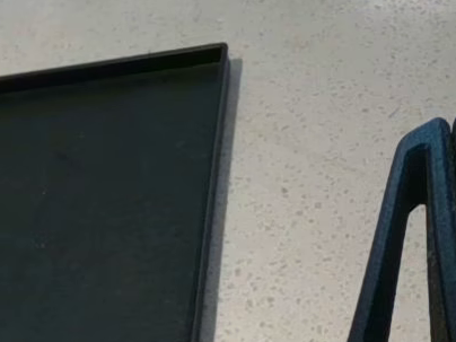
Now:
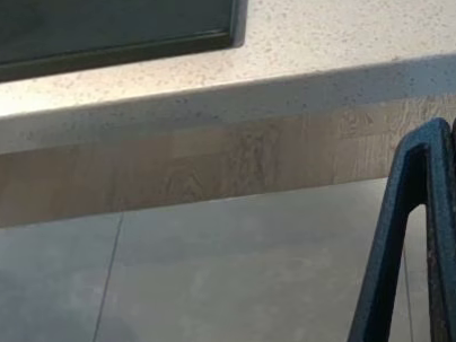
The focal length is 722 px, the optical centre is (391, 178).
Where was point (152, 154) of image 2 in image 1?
hidden
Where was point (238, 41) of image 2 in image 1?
out of view
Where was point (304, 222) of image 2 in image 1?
hidden
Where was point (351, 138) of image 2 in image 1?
hidden
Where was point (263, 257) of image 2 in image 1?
out of view
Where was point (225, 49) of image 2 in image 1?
out of view
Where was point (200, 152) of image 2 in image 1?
hidden
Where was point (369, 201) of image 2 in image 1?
hidden
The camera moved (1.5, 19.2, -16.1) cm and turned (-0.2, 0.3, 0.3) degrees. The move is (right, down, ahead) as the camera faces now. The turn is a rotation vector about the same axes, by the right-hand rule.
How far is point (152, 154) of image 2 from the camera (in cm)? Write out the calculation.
Same point in image 1: hidden, so can't triangulate
Estimated depth ≈ 163.7 cm
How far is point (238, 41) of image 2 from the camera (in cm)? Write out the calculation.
Same point in image 1: out of view, so can't triangulate
Estimated depth ≈ 54.2 cm
